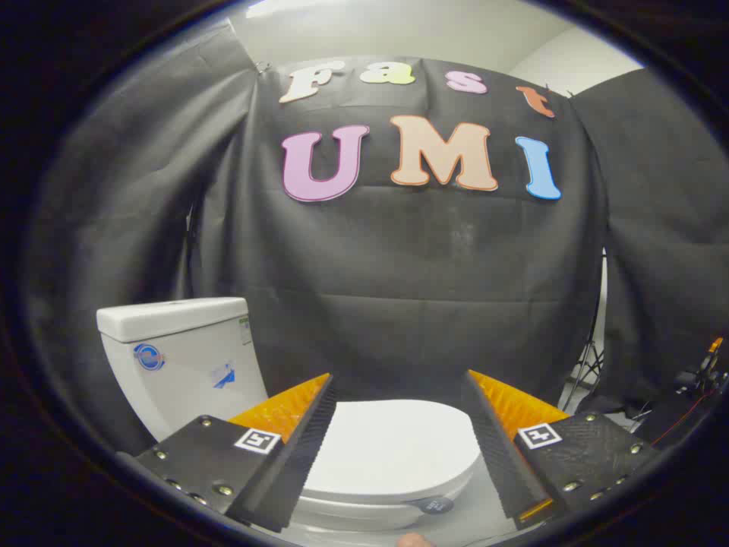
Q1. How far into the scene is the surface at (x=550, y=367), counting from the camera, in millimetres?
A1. 640 mm

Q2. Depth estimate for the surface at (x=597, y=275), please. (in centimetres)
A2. 61.6 cm

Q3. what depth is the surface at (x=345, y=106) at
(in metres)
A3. 0.768 m

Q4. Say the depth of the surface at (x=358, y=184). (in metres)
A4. 0.762 m

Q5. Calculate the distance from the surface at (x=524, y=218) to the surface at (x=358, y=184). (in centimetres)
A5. 55.6 cm

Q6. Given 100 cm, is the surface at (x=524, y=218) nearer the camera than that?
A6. yes

